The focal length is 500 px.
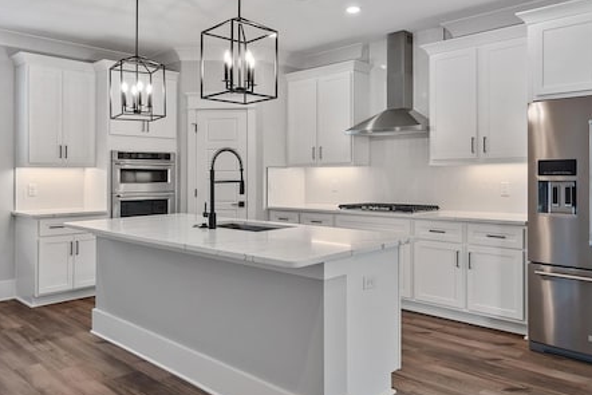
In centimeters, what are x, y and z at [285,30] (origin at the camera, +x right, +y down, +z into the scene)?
(-10, -171, 509)

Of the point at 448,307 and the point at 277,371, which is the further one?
the point at 448,307

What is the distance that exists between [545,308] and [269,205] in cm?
326

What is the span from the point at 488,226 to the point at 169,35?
144 inches

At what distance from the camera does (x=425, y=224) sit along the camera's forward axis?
448cm

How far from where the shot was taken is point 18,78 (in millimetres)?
5223

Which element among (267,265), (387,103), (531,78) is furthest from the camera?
(387,103)

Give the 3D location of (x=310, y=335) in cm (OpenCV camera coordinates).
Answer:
(7, 67, 246)

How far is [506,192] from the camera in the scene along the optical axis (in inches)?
181

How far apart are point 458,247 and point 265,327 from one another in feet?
7.26

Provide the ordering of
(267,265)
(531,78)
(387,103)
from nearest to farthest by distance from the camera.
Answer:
(267,265)
(531,78)
(387,103)

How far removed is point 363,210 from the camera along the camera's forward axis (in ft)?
16.3

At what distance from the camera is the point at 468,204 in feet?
15.9

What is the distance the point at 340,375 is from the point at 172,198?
384 centimetres

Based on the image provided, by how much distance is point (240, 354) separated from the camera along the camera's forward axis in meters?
2.85

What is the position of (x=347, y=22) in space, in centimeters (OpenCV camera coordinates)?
(50, -170, 483)

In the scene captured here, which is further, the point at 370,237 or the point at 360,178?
the point at 360,178

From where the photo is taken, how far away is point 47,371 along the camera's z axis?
3331 mm

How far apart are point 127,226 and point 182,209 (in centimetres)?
245

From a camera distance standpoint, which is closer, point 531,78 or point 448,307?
point 531,78

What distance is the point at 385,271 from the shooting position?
283 centimetres

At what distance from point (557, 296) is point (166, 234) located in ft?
8.75

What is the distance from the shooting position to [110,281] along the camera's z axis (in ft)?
13.0
